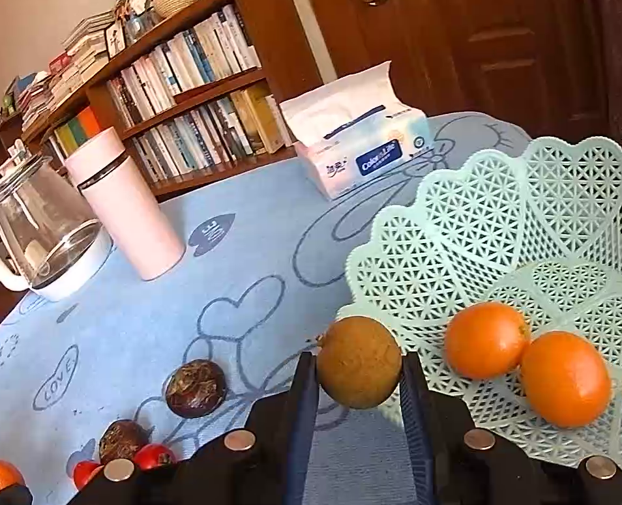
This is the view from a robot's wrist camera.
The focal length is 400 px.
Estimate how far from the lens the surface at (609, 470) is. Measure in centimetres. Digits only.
5.4
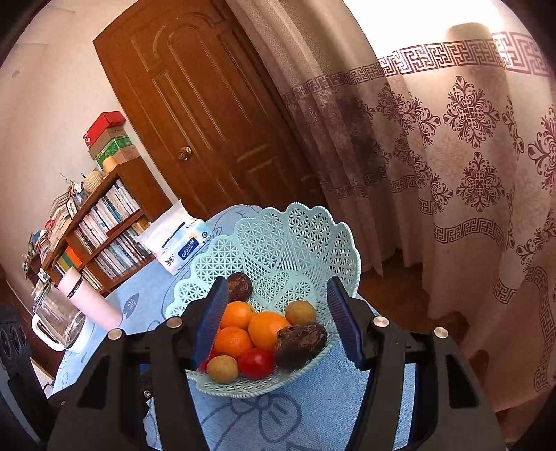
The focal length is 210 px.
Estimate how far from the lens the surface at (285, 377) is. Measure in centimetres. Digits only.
11.9
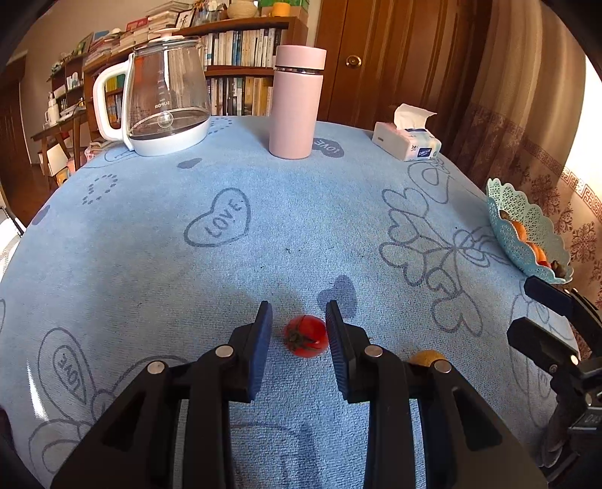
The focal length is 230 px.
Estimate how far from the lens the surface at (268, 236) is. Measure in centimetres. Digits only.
19.8
